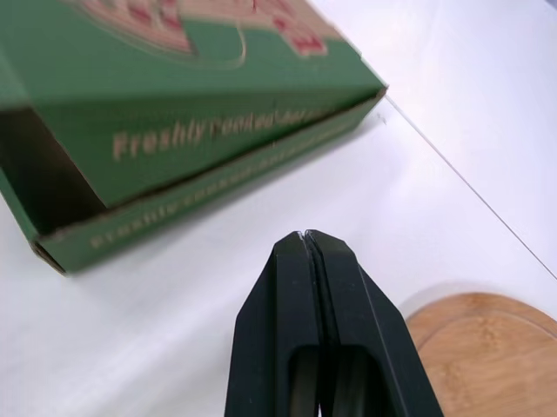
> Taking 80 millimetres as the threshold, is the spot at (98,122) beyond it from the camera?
yes
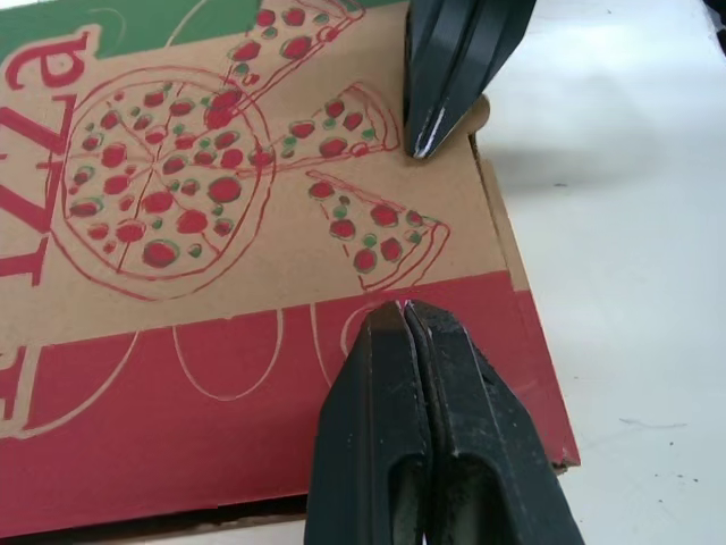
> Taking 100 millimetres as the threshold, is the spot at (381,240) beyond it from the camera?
yes
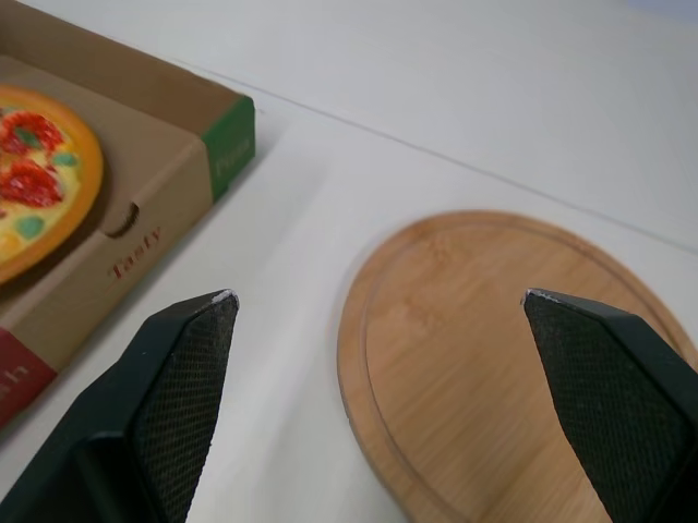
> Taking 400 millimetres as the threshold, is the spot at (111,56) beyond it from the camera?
no
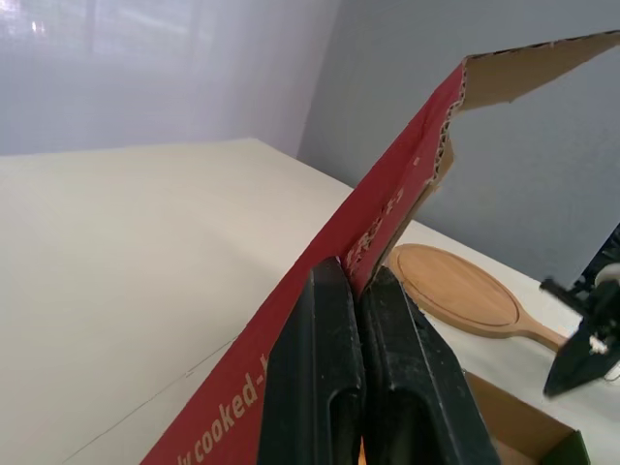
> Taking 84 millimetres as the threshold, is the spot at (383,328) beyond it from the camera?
no
